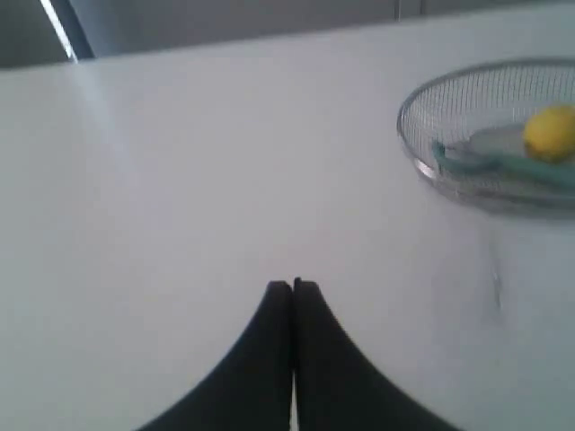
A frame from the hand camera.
[request] Depth of the basket at <408, 147> from the viewer (centimetres)?
[reply] 46.7 cm
[request] So how far away from us is the surface at <385, 155> in this picture (centimetres)?
[reply] 54.3 cm
[request] depth of the lemon at <552, 132>
(in centimetres)
[reply] 45.7 cm
[request] Checking: how far is the basket at <408, 147> from the lemon at <552, 132> (centimetres)?
[reply] 14.4 cm
[request] Along the viewing direction, how far away is the surface at <373, 312> (centimetres)?
[reply] 39.3 cm
[request] Answer this for the image: the surface at <304, 339> closer to the camera than the surface at <571, 39>? Answer yes or no.
[reply] Yes
[request] Which of the two, the surface at <234, 131> or the surface at <425, 382>, is further from the camera?
[reply] The surface at <234, 131>
